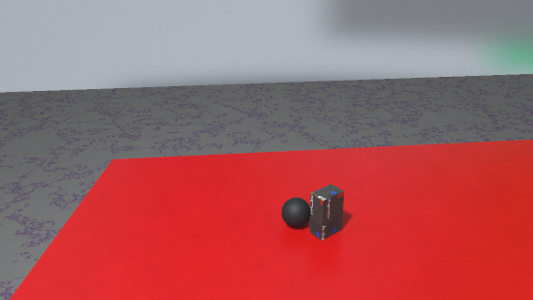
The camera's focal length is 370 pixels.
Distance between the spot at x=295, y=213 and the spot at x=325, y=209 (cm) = 6.1
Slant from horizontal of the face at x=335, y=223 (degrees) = 90
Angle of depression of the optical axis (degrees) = 24
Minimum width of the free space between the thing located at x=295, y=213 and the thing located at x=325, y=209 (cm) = 0.7
